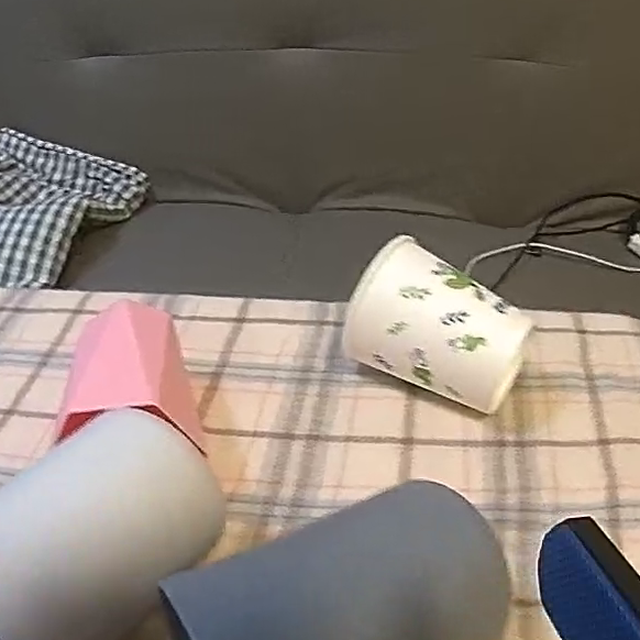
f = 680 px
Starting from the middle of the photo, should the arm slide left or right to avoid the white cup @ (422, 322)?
left
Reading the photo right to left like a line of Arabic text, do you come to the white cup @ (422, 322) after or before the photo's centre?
before
